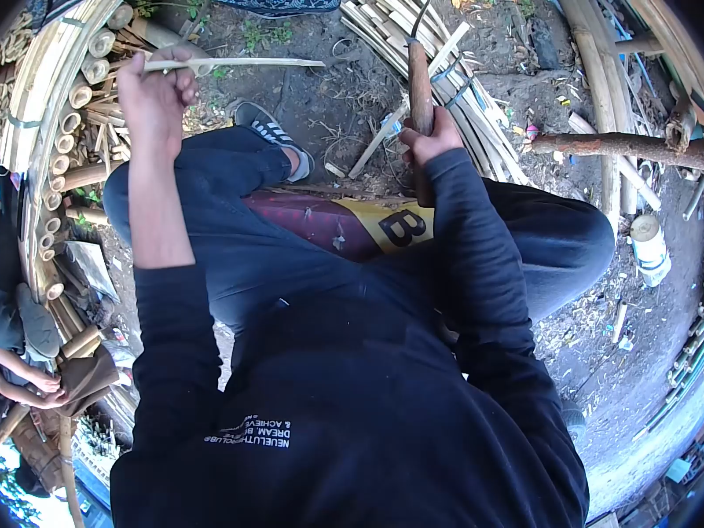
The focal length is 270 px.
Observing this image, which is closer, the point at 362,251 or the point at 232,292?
the point at 232,292

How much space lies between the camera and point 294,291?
1.232 ft

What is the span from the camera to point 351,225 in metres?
0.482

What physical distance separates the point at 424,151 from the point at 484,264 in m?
0.144

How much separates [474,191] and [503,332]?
0.164 metres

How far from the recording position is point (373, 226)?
18.76 inches

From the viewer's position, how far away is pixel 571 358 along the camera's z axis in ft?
3.067

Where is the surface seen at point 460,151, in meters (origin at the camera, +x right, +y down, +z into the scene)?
(0.127, -0.132, 0.280)

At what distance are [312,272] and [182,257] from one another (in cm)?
18.5

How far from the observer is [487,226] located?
278mm

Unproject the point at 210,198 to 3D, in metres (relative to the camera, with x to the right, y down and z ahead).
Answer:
(-0.204, -0.095, 0.346)

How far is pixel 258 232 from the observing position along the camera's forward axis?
1.240 ft

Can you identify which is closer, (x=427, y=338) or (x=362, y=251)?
(x=427, y=338)

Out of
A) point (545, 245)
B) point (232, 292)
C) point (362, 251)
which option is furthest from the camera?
point (362, 251)

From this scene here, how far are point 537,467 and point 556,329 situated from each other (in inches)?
40.99

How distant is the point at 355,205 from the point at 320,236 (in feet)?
0.274

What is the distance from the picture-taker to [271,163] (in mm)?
543

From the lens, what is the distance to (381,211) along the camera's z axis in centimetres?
49.2

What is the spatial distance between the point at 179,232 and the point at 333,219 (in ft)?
0.918

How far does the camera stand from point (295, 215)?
0.481 meters

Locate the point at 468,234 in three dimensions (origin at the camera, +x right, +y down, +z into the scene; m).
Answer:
(0.132, -0.034, 0.287)

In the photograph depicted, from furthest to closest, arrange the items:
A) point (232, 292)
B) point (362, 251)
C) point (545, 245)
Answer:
point (362, 251), point (232, 292), point (545, 245)
